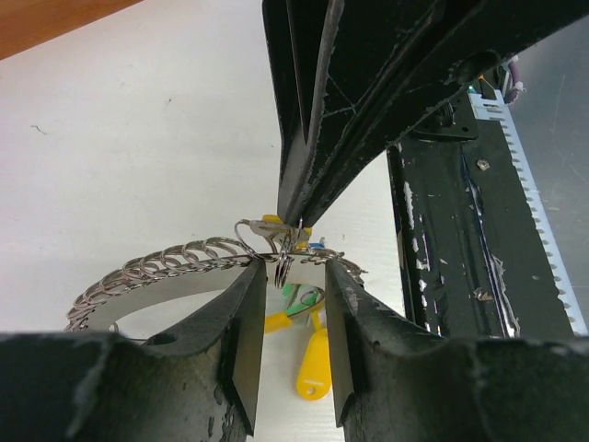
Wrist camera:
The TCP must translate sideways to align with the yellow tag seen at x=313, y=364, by 0.4 in right.
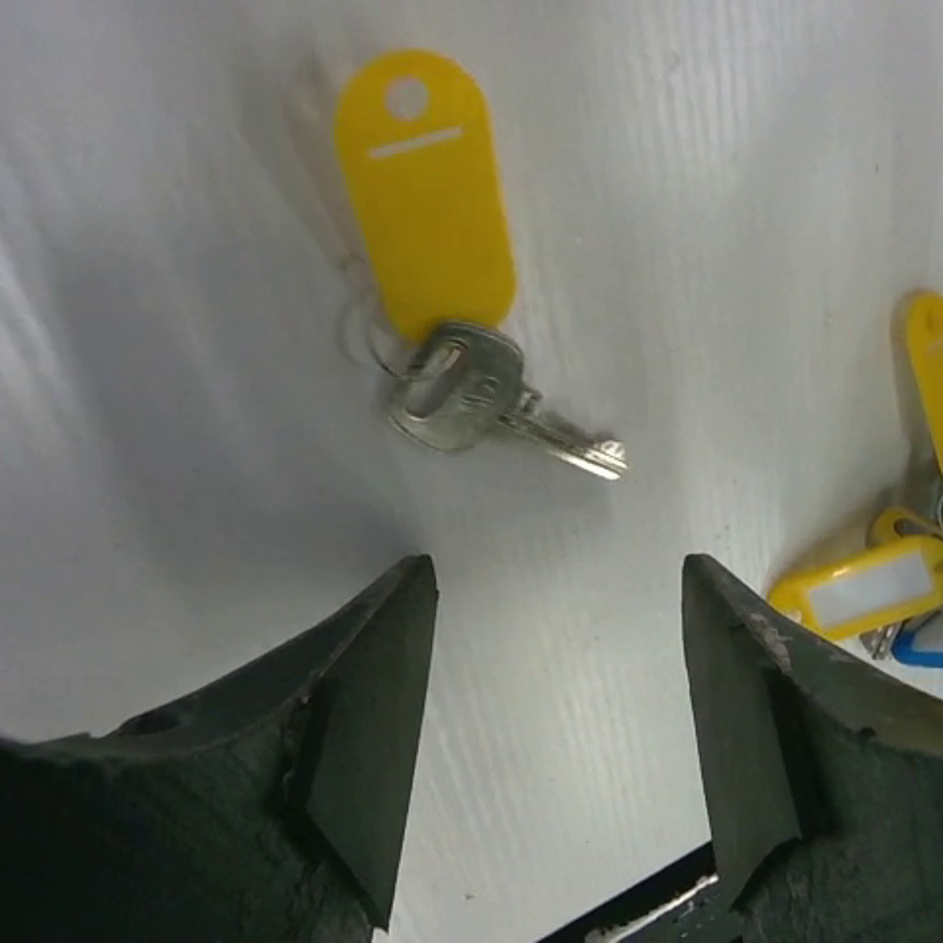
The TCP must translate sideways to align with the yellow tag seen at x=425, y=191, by 0.8 in left.
